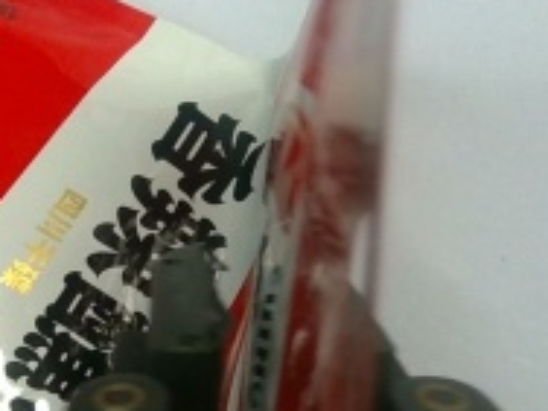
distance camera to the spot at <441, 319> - 15 centimeters.
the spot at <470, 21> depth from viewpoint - 19 centimeters.
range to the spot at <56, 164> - 14 centimeters.
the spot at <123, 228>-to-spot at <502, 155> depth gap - 3 centimeters.
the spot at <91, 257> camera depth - 13 centimeters.
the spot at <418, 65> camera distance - 18 centimeters.
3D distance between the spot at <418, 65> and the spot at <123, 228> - 10 centimeters.
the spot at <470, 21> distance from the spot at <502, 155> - 5 centimeters.
